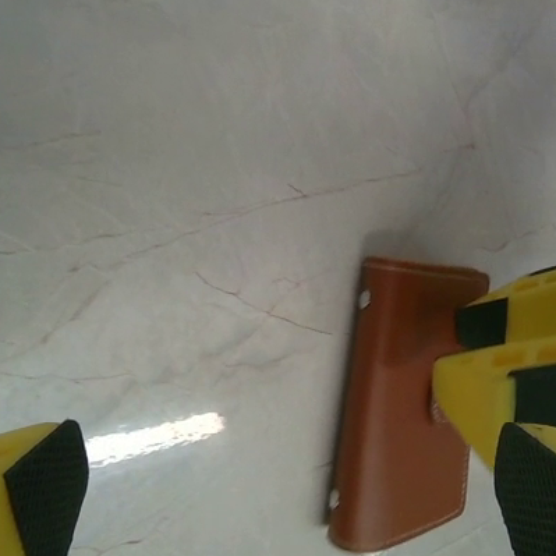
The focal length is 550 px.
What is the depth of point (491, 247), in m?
0.253
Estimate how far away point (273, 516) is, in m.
0.188
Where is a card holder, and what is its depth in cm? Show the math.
Pixel: (404, 418)
Edge pixels: (392, 545), (422, 263)
Size in the image = √((422 − 392)² + (545 − 263)²) = 284 px
Actual size ≈ 10.7 cm
Depth = focal length × actual size ÷ size in the image = 550 × 10.7 ÷ 284 = 20.7 cm
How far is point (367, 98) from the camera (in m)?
0.193
